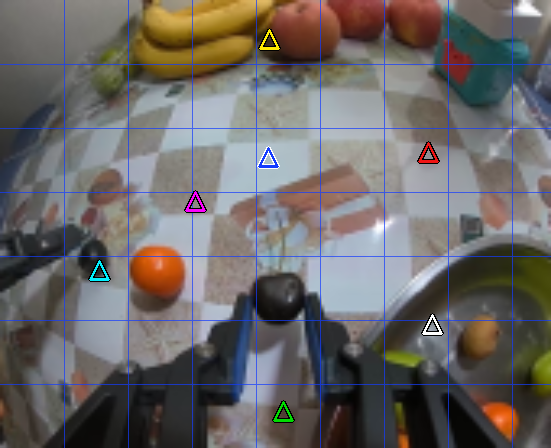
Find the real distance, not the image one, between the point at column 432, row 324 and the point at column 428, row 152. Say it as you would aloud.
thirteen centimetres
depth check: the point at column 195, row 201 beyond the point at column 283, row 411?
yes
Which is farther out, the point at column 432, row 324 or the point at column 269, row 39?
the point at column 269, row 39
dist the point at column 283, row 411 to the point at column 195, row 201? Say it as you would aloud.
sixteen centimetres
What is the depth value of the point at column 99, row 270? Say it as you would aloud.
seventeen centimetres
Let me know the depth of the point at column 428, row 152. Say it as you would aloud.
seventeen centimetres
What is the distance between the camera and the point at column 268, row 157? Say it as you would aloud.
nineteen centimetres
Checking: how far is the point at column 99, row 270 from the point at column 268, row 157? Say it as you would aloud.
seventeen centimetres
